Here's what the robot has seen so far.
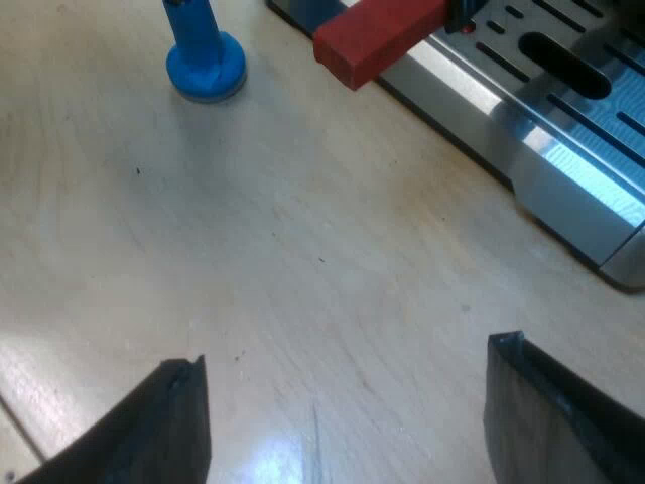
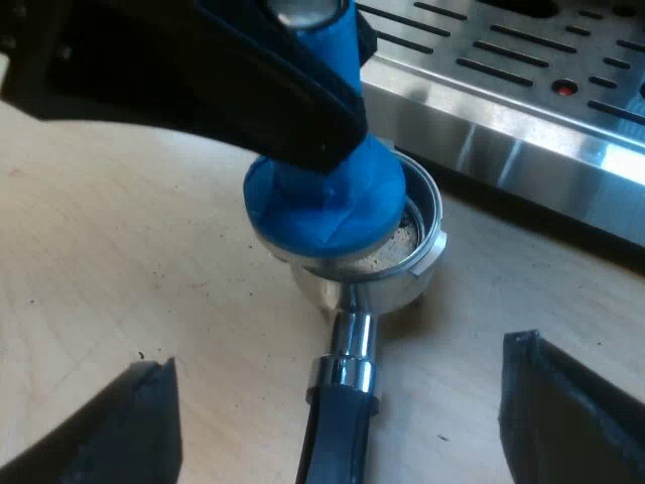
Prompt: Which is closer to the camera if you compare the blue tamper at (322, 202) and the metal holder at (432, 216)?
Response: The blue tamper.

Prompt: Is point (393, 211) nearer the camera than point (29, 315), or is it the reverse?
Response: Point (393, 211).

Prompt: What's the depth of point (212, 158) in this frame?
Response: 341mm.

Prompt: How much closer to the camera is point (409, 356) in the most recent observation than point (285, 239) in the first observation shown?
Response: 110mm.

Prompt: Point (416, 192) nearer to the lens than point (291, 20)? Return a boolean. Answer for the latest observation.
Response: False

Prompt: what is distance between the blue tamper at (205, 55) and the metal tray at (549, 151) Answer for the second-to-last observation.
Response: 215mm.

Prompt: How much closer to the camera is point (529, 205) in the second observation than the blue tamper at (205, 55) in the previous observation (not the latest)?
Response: 109mm.

